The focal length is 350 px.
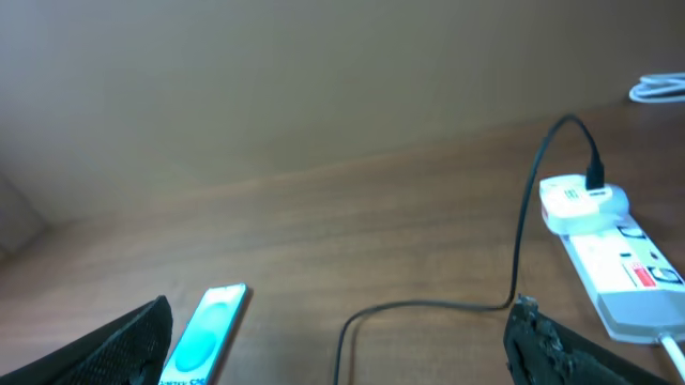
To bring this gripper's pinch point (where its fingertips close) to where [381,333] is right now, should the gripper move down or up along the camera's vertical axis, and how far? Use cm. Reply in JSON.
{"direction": "down", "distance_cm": 10.8}

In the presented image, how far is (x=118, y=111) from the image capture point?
0.714m

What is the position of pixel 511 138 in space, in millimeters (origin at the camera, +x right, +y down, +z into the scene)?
(287, -89, 577)

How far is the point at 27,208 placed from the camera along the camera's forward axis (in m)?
0.915

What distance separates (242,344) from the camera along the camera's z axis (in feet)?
1.289

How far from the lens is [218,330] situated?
0.410 meters

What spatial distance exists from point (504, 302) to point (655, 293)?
113 mm

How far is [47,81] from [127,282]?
1.510 ft

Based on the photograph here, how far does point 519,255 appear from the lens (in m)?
0.376

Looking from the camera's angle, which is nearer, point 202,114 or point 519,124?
point 519,124

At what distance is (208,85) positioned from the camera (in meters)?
0.652

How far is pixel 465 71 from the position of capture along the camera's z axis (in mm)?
575

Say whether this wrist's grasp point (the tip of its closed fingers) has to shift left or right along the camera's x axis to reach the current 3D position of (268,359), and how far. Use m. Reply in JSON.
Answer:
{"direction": "left", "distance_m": 0.075}

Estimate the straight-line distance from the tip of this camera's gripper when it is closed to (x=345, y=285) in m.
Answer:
0.334

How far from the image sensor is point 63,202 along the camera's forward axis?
0.889 meters

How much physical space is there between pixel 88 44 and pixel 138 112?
14.3 centimetres

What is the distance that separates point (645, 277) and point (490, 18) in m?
0.415

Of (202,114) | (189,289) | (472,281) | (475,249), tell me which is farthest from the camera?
(202,114)

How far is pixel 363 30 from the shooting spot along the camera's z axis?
1.842 ft

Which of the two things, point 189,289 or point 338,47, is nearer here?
point 189,289

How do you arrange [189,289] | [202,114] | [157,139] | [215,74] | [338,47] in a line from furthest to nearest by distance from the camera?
[157,139], [202,114], [215,74], [338,47], [189,289]

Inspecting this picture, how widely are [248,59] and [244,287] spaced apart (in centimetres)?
39.4

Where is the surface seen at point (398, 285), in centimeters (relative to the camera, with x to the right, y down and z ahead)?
(6.8, 10.6, 39.5)

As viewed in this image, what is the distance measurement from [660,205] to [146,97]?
0.821 m

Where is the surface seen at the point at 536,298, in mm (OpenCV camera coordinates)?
(189, 102, 328)

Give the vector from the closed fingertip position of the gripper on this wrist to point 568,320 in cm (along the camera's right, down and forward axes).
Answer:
(20.3, 7.9, 20.8)

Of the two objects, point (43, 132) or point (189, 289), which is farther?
point (43, 132)
